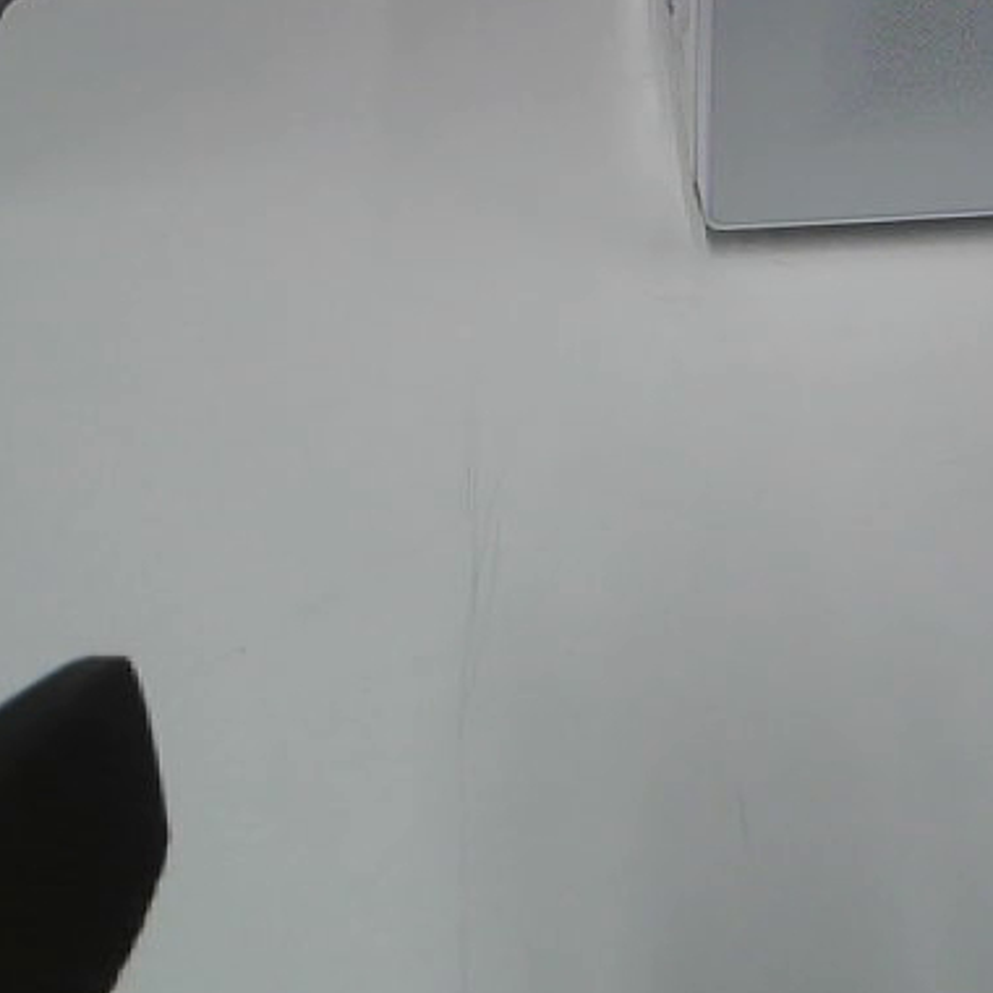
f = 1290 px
Is the gripper's aim off the microwave at pixel (921, 30) by no more than 1.9 inches? Answer yes or no.
no

Forward distance along the approach axis, fingertips to the microwave at pixel (921, 30) (inches)? Just the number.
15.6

